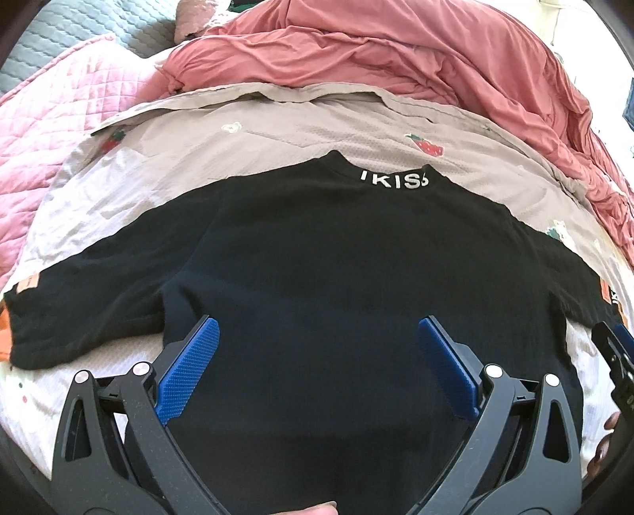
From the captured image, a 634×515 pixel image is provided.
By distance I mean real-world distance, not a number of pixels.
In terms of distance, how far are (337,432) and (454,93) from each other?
0.671 m

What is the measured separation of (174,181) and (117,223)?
9.1 centimetres

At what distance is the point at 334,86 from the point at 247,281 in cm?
40.5

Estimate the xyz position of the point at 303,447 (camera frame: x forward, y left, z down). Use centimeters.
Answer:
(10.7, 0.8, 11.2)

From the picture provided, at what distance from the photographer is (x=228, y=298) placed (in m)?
0.170

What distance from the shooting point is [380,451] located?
0.350 feet

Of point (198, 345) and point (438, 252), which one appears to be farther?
point (438, 252)

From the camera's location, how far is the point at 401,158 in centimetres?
30.6

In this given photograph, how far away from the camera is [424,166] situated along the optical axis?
0.287 meters

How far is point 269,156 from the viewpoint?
29.4cm

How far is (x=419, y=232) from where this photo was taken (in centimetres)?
22.7

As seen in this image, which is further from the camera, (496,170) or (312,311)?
(496,170)

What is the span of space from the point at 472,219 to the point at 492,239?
35 millimetres

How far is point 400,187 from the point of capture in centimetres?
26.9

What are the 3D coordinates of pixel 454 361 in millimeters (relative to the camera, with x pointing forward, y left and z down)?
(73, -51, 40)

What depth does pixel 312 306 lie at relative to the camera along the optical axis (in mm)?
177

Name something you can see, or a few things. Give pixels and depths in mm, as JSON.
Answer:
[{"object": "bed sheet", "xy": [277, 135], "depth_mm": 323}]

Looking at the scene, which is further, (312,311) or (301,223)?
(301,223)
